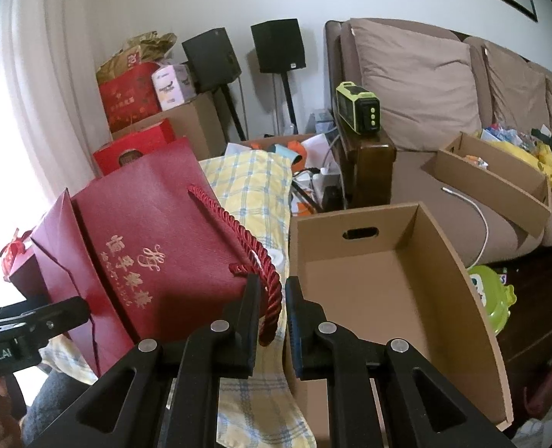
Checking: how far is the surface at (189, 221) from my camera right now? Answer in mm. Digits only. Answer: 149
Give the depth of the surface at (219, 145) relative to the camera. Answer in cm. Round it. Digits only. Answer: 91
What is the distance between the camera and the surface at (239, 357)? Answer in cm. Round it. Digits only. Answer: 7
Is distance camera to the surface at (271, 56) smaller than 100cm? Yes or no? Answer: yes
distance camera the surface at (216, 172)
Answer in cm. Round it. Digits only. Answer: 38
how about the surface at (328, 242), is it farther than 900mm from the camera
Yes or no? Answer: no
